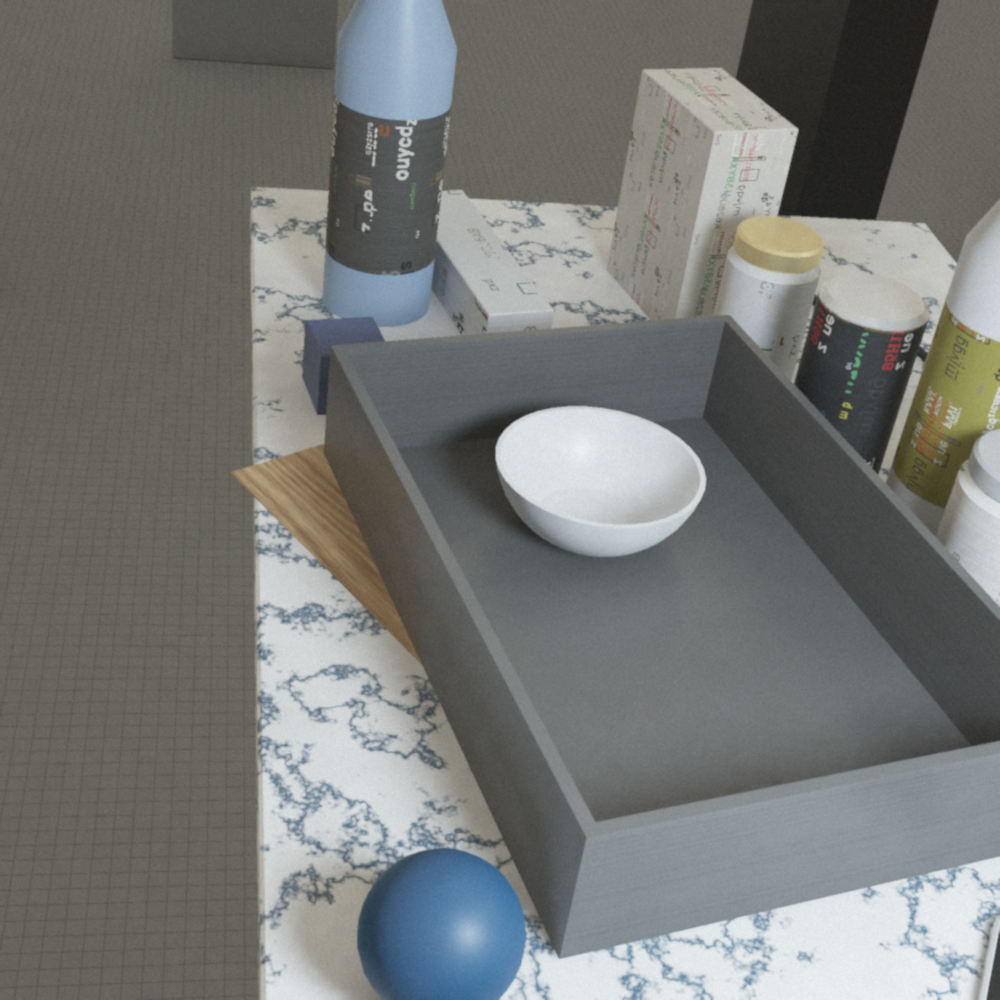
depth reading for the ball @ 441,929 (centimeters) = 57
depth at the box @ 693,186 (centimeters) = 103
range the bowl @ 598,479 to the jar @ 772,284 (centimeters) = 18
